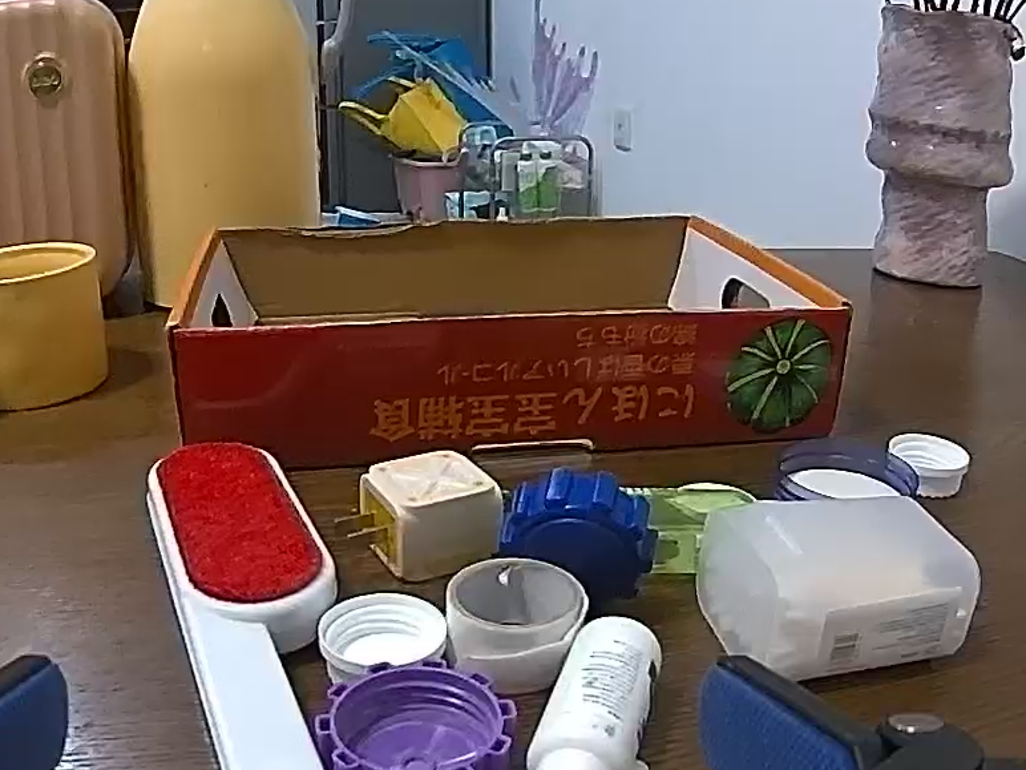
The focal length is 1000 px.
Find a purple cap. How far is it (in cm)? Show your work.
Pixel: (415, 738)
Opposite edges: (316, 743), (513, 743)
Apparent size = 513 - 316 = 197 px
Real size: about 5.3 cm
Distance = focal length * real size / apparent size = 1000 * 5.3 / 197 = 26.9 cm
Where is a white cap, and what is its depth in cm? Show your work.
Pixel: (382, 635)
Opposite edges: (319, 648), (444, 620)
Apparent size = sqrt((444 - 319)^2 + (648 - 620)^2) = 128 px
Real size: about 4.1 cm
Distance = focal length * real size / apparent size = 1000 * 4.1 / 128 = 32.0 cm
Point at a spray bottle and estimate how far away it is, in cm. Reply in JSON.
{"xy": [592, 738], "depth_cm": 24.4}
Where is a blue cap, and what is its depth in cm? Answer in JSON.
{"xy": [578, 532], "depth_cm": 31.9}
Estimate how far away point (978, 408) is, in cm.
51.1
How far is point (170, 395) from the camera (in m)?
0.554
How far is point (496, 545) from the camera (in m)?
0.374
